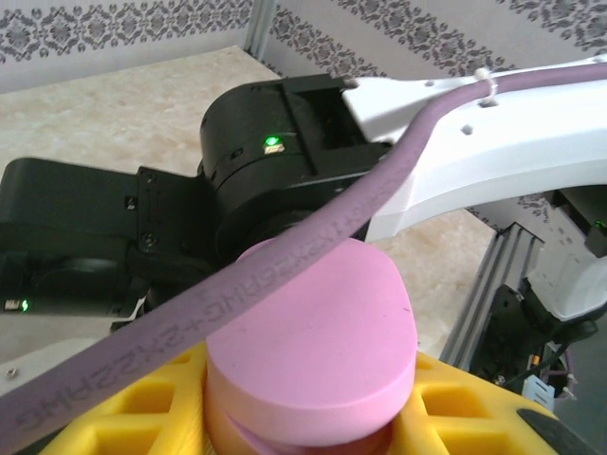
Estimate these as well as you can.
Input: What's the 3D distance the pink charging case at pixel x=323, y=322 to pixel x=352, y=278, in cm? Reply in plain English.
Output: The distance separating the pink charging case at pixel x=323, y=322 and pixel x=352, y=278 is roughly 1.4cm.
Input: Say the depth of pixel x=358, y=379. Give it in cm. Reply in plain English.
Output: Pixel x=358, y=379 sits 6.0cm from the camera.
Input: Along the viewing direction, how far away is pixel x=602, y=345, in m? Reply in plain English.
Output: Measured from the camera, pixel x=602, y=345 is 0.612m away.
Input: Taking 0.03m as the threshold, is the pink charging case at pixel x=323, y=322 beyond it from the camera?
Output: Yes.
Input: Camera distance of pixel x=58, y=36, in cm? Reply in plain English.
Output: Measured from the camera, pixel x=58, y=36 is 56.0cm away.
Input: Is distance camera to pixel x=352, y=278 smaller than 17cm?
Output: Yes.
